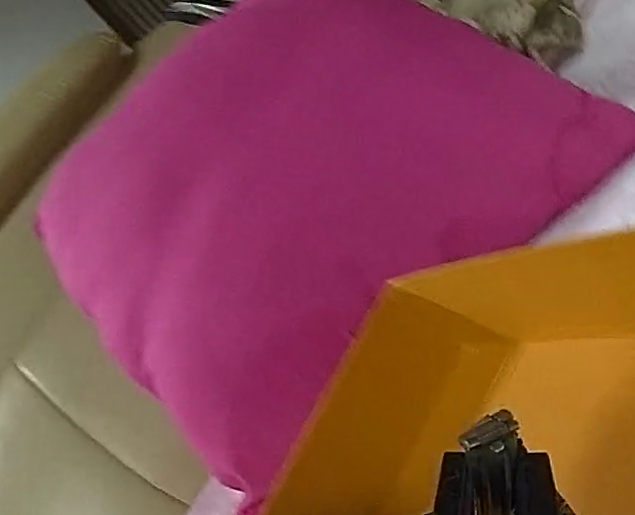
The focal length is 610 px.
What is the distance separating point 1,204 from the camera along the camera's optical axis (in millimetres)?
657

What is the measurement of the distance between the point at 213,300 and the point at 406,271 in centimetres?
11.9

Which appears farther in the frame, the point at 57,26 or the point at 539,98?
the point at 57,26

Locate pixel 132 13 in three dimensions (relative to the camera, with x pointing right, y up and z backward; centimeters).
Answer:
(-148.5, 180.7, -419.4)

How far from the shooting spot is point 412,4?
45.8 cm

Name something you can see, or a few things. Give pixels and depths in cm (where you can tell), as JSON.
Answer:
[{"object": "silver metal-band watch", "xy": [498, 509]}, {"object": "box floor", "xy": [576, 405], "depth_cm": 22.9}]

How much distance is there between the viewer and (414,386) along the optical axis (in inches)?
11.92

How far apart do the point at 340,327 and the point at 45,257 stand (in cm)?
42.6

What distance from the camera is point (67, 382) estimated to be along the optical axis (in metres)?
0.504

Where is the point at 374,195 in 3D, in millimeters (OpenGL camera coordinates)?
(34, 38, -367)

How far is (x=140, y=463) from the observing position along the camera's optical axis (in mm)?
468

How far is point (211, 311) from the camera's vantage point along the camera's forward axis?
371 mm

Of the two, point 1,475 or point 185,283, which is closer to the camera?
point 185,283

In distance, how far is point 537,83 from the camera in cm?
38.1

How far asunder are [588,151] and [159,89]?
329 millimetres

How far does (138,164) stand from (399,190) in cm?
19.8

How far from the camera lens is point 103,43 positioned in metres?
0.748
